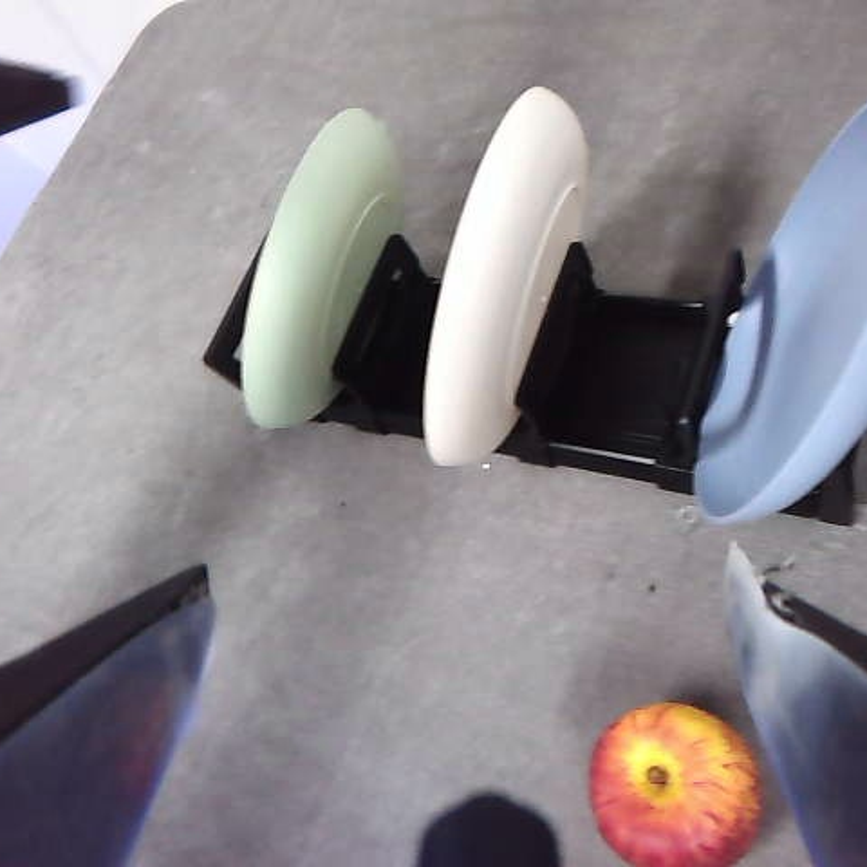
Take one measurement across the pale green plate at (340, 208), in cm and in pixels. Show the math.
True span ≈ 18.3 cm
Edge pixels: (258, 425), (377, 120)
Apparent span = √((377 − 258)² + (425 − 120)²) = 327 px
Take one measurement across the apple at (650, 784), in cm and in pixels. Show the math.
True span ≈ 7.0 cm
Edge pixels: (591, 784), (759, 784)
Apparent span = 759 − 591 = 168 px
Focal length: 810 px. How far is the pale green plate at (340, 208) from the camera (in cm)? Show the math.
Distance from the camera = focal length × true span / apparent span = 810 × 18.3 / 327 = 45.3 cm
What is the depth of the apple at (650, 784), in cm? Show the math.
Distance from the camera = focal length × true span / apparent span = 810 × 7.0 / 168 = 33.8 cm
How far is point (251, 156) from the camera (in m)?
0.76
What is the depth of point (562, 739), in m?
0.42
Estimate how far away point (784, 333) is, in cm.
44.4
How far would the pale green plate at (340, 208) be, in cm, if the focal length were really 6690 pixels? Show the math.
Distance from the camera = focal length × true span / apparent span = 6690 × 18.3 / 327 = 374.4 cm
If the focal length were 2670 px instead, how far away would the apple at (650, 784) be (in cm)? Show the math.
Distance from the camera = focal length × true span / apparent span = 2670 × 7.0 / 168 = 111.2 cm
